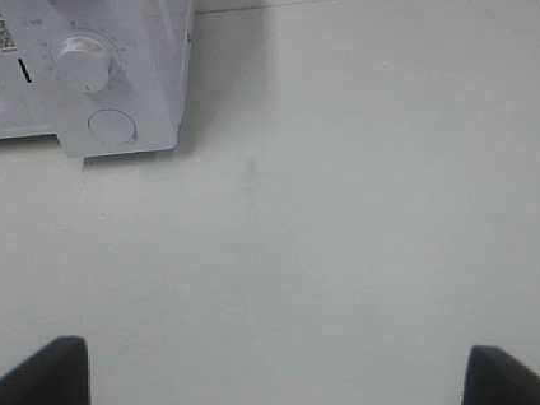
> If the gripper must move toward the round button seen at [112, 127], should it shift left or right in the camera image? Format: JSON
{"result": "left"}
> If you convert top-origin pixel y to y-up coordinates using y' = height - y, which has the larger y', the dial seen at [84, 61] or the round button seen at [112, 127]? Format: JSON
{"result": "the dial"}
